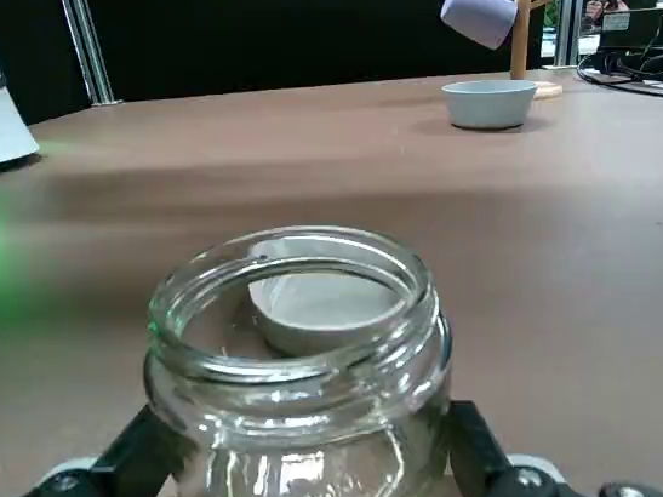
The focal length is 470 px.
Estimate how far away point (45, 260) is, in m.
0.329
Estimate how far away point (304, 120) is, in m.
0.750
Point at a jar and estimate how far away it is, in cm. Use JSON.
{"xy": [324, 439], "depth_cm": 11.2}
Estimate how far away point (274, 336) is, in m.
0.162
